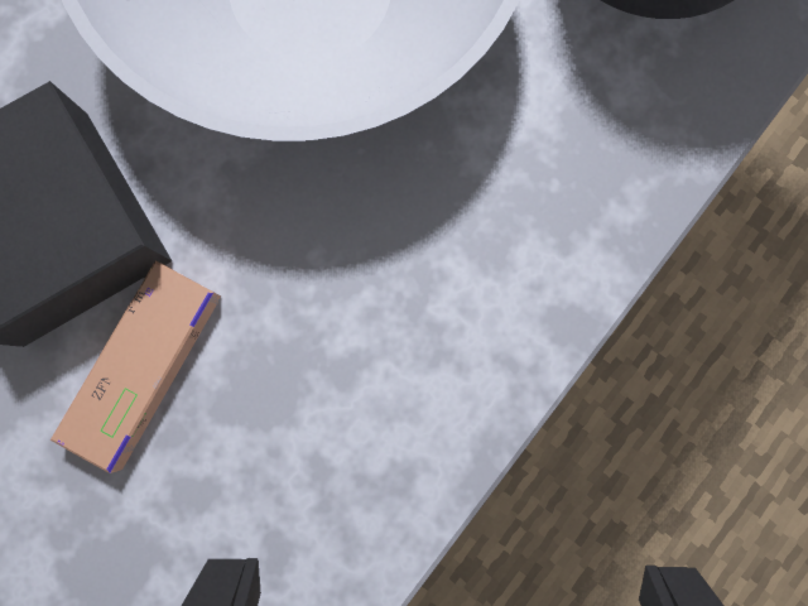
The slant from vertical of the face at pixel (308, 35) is 90°.
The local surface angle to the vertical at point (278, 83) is 50°.
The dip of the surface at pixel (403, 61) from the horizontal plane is 42°.
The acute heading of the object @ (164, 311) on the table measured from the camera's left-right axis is 62°.
